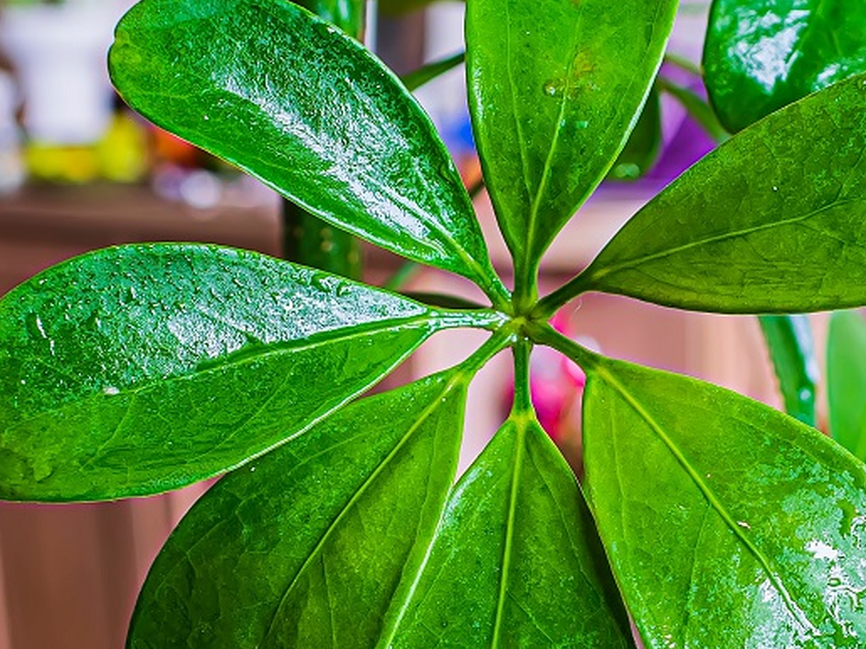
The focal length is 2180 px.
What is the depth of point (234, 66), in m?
0.678
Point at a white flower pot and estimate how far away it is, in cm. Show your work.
Position in the image: (59, 71)
Opposite edges: (42, 9), (81, 143)
Size in pixels = sqrt((81 - 42)^2 + (143 - 9)^2) = 140 px
Actual size: about 14.0 cm
Depth = focal length * actual size / size in pixels = 2180 * 14.0 / 140 = 218.0 cm
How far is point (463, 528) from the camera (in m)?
0.674
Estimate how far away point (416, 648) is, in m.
0.672
